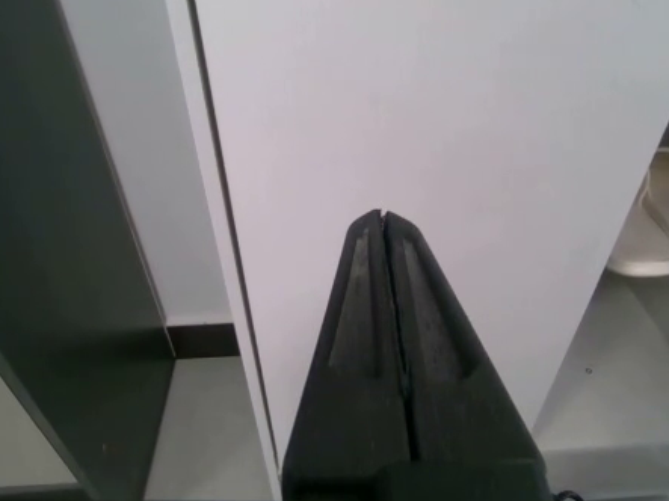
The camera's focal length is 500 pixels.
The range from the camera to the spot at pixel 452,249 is 31.5 centimetres.
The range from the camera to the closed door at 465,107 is 25.4 centimetres.
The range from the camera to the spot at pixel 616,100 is 25.4 centimetres.
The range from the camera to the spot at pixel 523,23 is 22.9 centimetres.
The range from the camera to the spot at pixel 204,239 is 65.6 centimetres.
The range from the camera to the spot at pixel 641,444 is 52.8 centimetres.
